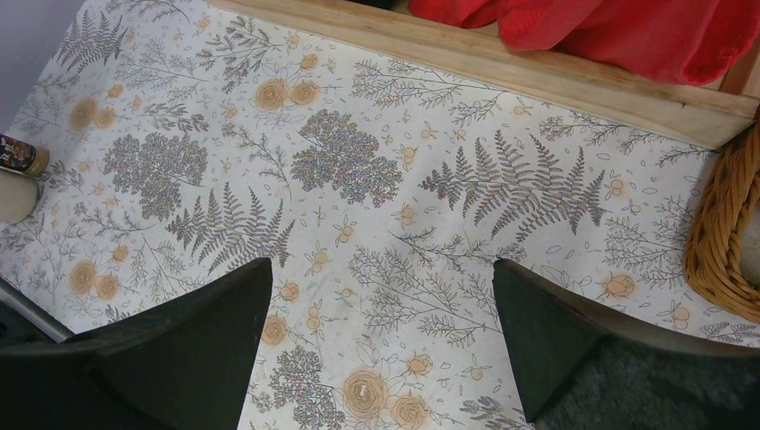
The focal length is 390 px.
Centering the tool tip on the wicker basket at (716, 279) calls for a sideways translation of 8.1 inches right.
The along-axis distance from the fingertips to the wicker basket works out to 1.6 inches.
